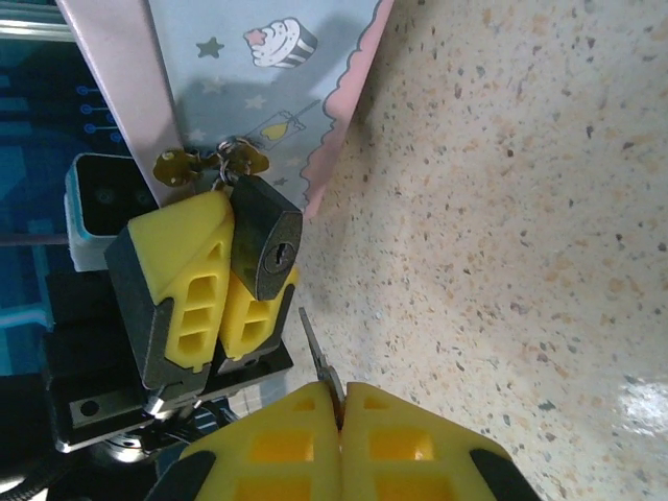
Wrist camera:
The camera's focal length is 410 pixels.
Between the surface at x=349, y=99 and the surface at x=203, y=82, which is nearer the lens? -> The surface at x=203, y=82
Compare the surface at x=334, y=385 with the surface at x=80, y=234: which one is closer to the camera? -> The surface at x=334, y=385
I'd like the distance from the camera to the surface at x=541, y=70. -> About 100 mm
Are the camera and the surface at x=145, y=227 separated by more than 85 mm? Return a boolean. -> True
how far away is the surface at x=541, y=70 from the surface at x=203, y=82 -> About 86 mm
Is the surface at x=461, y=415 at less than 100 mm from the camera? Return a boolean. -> False
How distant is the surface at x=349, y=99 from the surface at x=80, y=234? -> About 135 mm
